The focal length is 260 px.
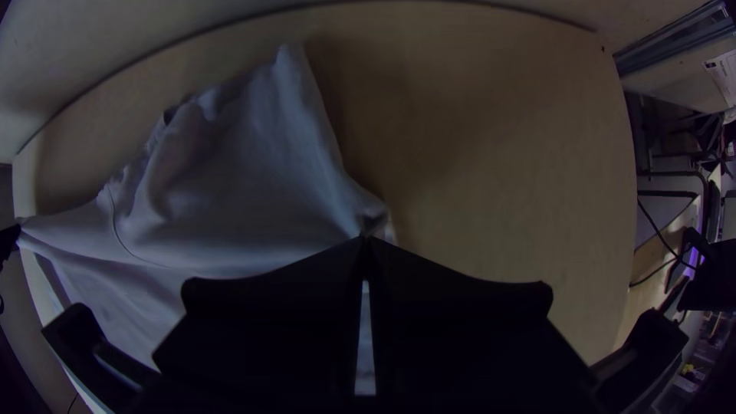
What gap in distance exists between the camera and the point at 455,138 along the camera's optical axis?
0.174 metres

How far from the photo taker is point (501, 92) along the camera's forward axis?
0.176 meters

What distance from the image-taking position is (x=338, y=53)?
17.2cm

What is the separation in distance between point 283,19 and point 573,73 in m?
0.263

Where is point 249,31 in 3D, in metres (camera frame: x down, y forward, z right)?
(-0.113, 0.170, -0.092)

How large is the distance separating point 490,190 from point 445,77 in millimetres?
88

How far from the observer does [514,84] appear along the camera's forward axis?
0.177 m

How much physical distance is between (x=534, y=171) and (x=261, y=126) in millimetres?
199

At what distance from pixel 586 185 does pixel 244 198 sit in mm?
278

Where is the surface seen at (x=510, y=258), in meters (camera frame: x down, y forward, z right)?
(0.065, 0.174, 0.110)

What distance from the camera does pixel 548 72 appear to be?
179mm

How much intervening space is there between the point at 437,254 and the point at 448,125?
0.090 meters

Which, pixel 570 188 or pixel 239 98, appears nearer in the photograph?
pixel 239 98

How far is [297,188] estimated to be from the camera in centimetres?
15.2

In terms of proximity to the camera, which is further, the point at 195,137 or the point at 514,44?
the point at 514,44

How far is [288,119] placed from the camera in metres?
0.149

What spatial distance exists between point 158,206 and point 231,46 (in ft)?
0.438

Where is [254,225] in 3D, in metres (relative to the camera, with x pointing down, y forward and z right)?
(0.030, 0.147, -0.067)

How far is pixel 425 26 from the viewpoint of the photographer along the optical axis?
175mm

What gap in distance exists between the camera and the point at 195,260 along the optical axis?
0.144 meters
